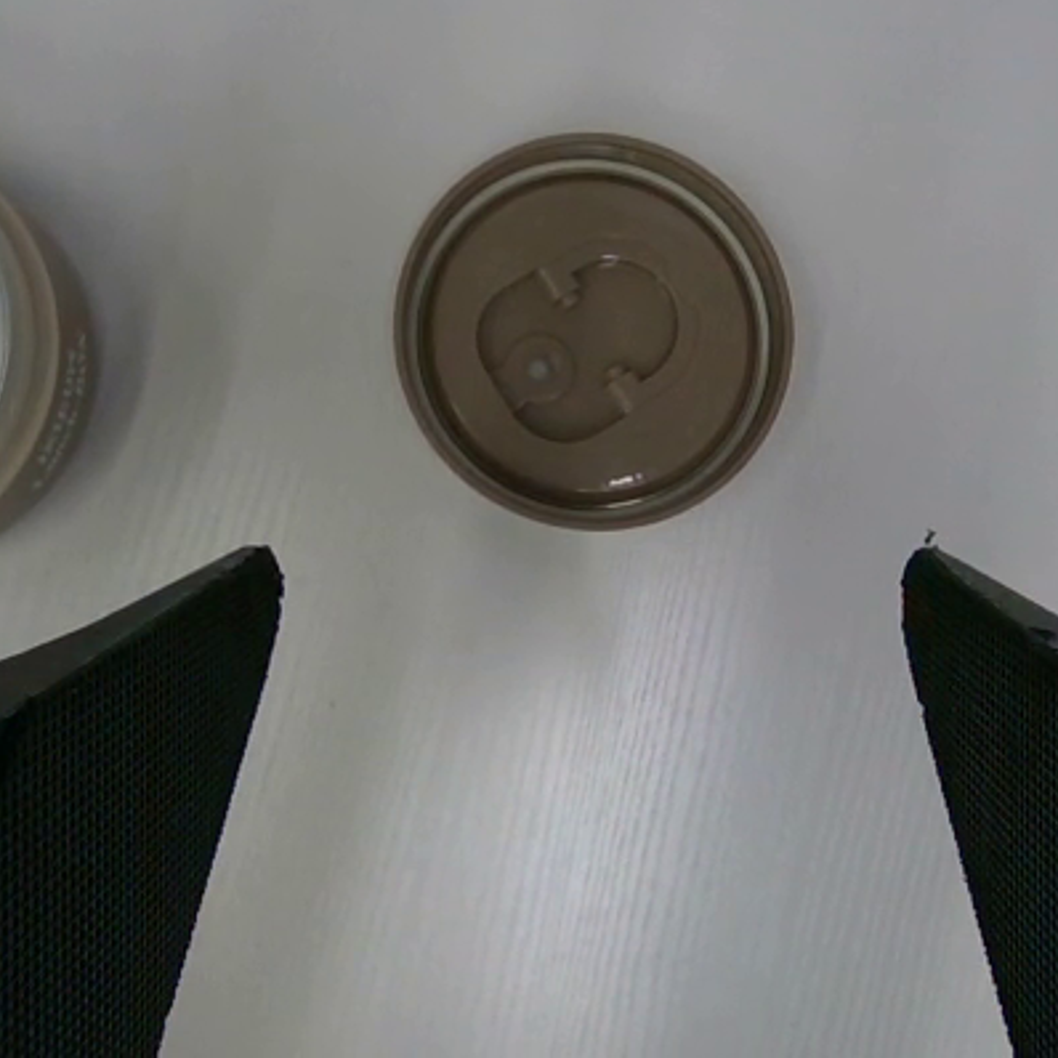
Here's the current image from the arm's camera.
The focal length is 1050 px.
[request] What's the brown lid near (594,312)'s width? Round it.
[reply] 12 cm wide.
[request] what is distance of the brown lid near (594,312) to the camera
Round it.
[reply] It's roughly 31 cm from the lens.
